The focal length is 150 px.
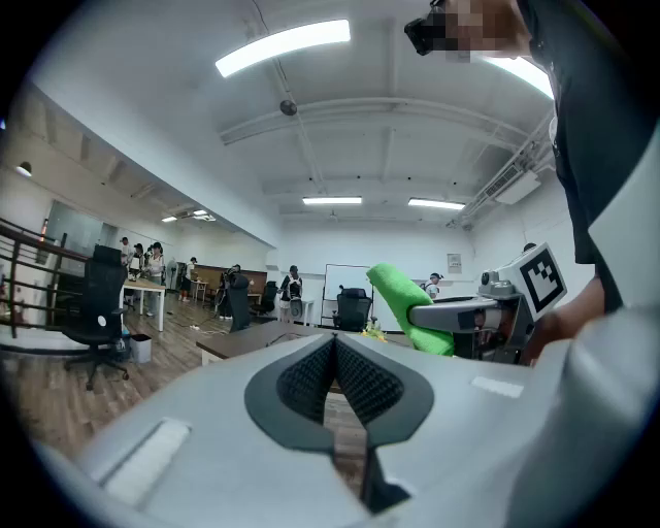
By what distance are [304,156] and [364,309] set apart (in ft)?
9.50

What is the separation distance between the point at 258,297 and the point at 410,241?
447.1 cm

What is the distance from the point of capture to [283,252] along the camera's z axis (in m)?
4.30

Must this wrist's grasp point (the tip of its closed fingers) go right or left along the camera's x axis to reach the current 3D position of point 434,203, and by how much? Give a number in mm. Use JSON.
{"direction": "right", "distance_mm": 1908}

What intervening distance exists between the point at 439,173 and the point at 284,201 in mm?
3620

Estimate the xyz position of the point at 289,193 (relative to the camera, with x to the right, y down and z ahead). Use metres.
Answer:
(-0.973, -1.511, 3.314)

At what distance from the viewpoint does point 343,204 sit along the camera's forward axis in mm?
3773

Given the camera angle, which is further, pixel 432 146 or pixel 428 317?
pixel 432 146

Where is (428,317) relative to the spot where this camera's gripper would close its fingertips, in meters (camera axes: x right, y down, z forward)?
(0.102, 0.012, 0.045)

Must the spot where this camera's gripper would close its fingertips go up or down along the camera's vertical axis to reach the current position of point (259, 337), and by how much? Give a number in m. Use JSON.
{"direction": "down", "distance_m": 0.412}

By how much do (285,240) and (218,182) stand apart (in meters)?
2.45

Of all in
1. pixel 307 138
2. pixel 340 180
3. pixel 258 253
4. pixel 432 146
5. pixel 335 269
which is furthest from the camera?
pixel 258 253

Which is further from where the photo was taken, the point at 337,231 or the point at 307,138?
the point at 337,231

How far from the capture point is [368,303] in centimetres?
241.9

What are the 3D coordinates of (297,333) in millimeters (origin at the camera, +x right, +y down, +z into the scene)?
(-242, 519, 1014)

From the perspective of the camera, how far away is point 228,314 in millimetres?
3482

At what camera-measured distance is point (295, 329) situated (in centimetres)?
112.2

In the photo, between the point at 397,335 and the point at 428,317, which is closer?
the point at 428,317

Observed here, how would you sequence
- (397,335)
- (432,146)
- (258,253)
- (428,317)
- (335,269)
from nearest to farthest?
(428,317) < (397,335) < (432,146) < (335,269) < (258,253)

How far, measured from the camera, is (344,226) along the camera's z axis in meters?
4.20

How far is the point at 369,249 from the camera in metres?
3.98

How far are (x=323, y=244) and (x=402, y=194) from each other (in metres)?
2.34

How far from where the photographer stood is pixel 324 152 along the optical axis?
2424 mm

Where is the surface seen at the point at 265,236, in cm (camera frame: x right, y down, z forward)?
(-163.2, -56.6, 362.2)

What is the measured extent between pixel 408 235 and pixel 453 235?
1340 millimetres

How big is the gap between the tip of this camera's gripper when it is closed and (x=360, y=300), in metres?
2.49

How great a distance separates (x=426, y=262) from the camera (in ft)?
12.06
